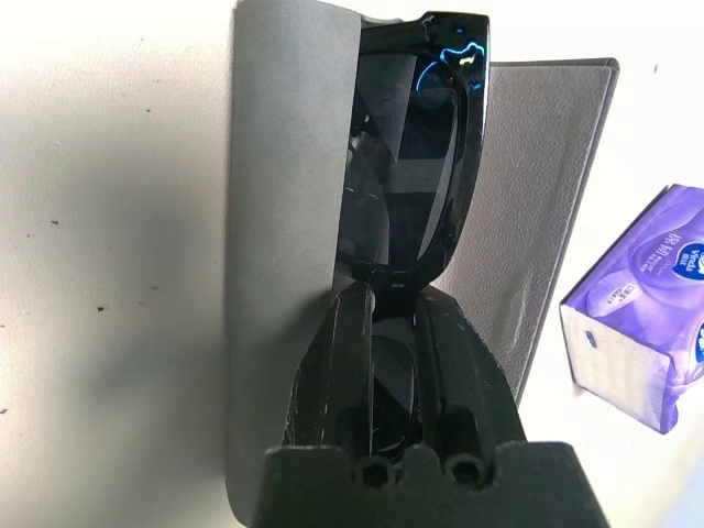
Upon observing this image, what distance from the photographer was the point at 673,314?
22.0 centimetres

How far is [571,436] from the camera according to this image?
1.160ft

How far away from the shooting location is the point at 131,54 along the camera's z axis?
9.3 centimetres

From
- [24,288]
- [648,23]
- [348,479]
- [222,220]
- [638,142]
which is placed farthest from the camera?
[638,142]

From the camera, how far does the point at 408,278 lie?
117mm

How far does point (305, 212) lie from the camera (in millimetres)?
108

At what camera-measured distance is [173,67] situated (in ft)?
0.324

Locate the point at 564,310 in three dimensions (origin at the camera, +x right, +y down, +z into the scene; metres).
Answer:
(0.127, 0.029, 0.253)

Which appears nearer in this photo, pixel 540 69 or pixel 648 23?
pixel 540 69

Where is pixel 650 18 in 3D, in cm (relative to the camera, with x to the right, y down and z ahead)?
(14.3, -11.5, 20.3)

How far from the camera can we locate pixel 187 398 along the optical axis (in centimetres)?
13.3

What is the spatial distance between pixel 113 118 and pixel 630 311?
0.821 feet

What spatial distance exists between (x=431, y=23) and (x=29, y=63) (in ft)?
0.276

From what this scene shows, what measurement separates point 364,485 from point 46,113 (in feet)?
0.309

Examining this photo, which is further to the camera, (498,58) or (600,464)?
(600,464)

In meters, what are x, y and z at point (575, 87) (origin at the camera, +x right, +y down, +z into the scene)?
(0.065, -0.050, 0.123)

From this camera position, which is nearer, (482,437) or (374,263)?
(482,437)

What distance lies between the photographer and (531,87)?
0.133 meters

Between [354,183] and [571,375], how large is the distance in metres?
0.264

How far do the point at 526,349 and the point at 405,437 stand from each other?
0.054 m

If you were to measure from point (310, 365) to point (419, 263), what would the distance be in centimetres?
4.2

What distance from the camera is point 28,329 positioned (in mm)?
101

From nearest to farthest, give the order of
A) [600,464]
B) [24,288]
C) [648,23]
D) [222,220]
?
[24,288] < [222,220] < [648,23] < [600,464]
